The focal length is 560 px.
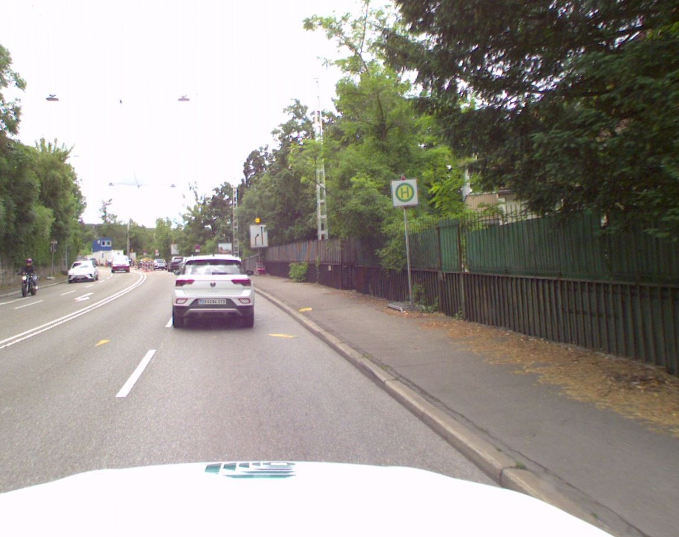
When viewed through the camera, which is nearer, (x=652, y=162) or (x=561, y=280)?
(x=652, y=162)

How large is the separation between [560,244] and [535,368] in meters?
2.19

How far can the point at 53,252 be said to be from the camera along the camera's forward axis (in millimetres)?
39194

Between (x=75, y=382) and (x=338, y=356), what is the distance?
3.88 m

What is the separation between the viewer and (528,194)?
22.8 feet

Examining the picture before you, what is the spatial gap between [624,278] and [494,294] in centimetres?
299

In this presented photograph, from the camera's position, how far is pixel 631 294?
6.97 meters

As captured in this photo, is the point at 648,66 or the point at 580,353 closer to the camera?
the point at 648,66

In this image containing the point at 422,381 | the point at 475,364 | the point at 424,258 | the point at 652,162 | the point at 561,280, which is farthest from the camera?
the point at 424,258

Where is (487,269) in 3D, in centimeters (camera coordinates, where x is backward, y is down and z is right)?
(-1033, 1, 246)

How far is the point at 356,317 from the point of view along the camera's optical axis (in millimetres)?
12413

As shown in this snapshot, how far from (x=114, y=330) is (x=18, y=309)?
26.4 feet

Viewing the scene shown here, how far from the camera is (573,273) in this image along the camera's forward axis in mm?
8019

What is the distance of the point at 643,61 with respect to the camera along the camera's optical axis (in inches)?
176

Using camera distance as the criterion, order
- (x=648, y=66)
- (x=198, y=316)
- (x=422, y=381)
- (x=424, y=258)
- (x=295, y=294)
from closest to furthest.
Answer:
(x=648, y=66) < (x=422, y=381) < (x=198, y=316) < (x=424, y=258) < (x=295, y=294)

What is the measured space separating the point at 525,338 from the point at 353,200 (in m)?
8.24

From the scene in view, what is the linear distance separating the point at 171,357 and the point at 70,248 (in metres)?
47.3

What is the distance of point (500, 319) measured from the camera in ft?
32.4

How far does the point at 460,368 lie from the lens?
6953 mm

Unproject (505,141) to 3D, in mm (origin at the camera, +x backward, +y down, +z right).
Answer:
(-7235, -1532, 1938)

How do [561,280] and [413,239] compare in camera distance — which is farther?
[413,239]

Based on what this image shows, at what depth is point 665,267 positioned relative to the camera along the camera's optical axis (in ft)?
21.4

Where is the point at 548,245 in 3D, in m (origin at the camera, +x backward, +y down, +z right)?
(-8.54, -0.33, 2.84)
